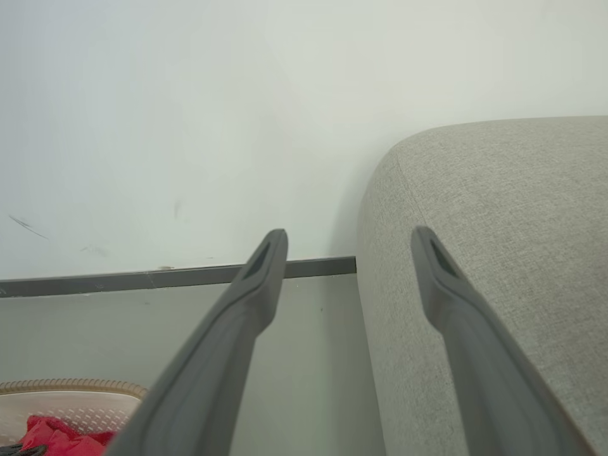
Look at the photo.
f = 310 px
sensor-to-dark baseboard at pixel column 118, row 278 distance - 595 millimeters
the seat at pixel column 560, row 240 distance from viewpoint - 170 millimeters
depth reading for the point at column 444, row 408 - 166 millimeters
